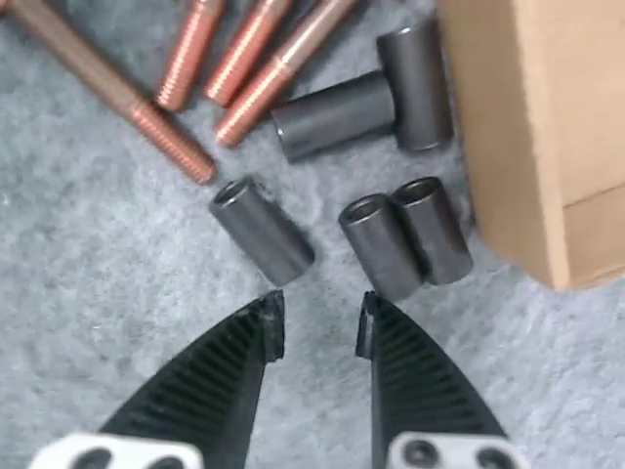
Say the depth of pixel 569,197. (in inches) 6.4 inches.
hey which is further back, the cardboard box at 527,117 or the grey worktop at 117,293 The grey worktop.
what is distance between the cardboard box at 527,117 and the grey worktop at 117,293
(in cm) 12.7 centimetres.
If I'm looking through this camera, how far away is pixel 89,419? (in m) 0.150 metres.
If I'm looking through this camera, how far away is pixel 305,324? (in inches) 6.2 inches.
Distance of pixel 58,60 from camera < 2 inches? No.
